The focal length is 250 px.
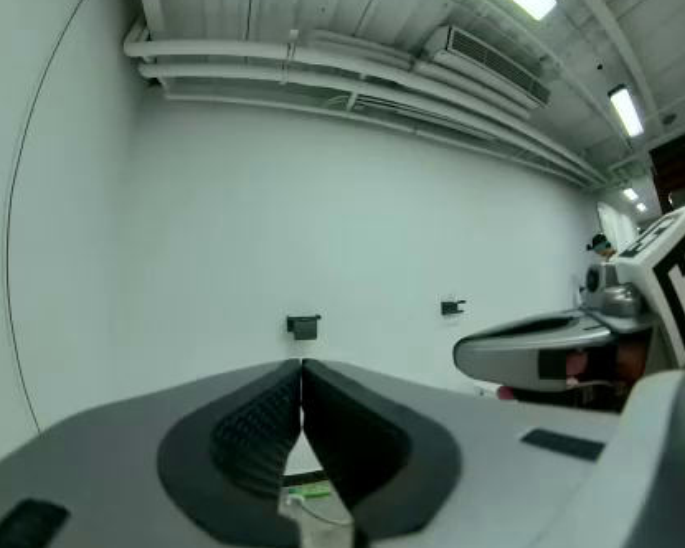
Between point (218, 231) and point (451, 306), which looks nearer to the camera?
point (218, 231)

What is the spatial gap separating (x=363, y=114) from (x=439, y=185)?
2.809 feet

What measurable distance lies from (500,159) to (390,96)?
1720mm

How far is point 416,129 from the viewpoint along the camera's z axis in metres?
1.859

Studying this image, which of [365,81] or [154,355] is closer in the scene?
[154,355]

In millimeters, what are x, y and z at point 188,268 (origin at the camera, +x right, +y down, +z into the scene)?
(-851, -14, 1225)

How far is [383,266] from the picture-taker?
1.684 m

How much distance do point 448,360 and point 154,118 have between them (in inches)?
107.49

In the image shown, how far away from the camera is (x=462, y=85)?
1461 millimetres

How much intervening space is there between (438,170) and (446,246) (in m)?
0.667

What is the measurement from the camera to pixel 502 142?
2.339 metres

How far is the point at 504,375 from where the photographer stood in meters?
0.153

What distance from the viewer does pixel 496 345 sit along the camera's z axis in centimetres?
15.9

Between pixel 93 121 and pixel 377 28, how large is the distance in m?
1.837

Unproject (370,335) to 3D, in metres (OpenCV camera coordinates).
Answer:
(0.182, 0.396, 1.602)

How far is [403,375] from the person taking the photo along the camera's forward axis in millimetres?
1668

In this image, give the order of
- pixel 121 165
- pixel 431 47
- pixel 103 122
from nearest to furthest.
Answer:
1. pixel 103 122
2. pixel 121 165
3. pixel 431 47

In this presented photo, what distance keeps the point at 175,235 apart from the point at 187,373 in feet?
2.600

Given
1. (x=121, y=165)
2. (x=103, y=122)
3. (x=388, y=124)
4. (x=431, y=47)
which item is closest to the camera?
(x=103, y=122)

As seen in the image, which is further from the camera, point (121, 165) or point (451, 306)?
point (451, 306)

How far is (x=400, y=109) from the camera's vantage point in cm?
175.3

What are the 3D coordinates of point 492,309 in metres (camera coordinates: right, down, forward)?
(1.295, 0.327, 2.058)

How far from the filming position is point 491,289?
207.1cm
